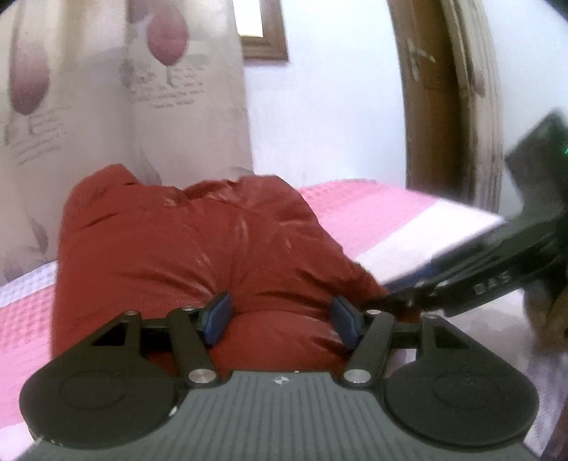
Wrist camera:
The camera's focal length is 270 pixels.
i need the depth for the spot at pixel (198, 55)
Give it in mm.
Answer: 408
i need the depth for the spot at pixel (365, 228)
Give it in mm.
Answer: 492
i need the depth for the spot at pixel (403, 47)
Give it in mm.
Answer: 746
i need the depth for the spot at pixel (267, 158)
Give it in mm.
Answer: 619
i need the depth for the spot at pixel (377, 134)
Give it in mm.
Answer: 798
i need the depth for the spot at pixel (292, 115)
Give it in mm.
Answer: 621
